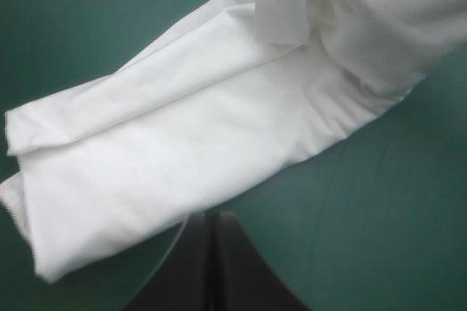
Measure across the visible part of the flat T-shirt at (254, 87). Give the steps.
Physical size ≈ 15.2 cm
Opposite edges: (202, 5), (302, 161)
Apparent size = sqrt((302 - 202)^2 + (161 - 5)^2) = 185 px
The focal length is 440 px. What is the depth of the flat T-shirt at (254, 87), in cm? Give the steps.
Distance from the camera = focal length * physical size / apparent size = 440 * 15.2 / 185 = 36.2 cm
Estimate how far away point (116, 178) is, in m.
0.33
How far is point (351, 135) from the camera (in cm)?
35.3
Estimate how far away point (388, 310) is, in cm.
33.1
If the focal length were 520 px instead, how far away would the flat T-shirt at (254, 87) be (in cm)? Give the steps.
Distance from the camera = focal length * physical size / apparent size = 520 * 15.2 / 185 = 42.7 cm
